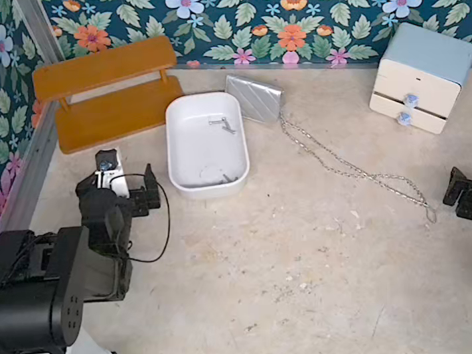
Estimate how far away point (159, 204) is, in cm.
89.4
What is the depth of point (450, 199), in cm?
87.4
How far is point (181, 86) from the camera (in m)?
1.182
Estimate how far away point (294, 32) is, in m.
1.189
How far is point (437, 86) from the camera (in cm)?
98.3
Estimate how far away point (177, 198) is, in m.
0.986
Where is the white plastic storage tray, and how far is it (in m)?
(205, 133), 1.101 m
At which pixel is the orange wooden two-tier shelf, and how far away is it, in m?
(117, 91), 1.171 m
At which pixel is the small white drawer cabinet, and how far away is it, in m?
(420, 74), 0.995 m
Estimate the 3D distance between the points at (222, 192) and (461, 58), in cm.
57.4
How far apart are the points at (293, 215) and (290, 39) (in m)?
0.451
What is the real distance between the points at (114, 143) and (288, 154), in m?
0.388
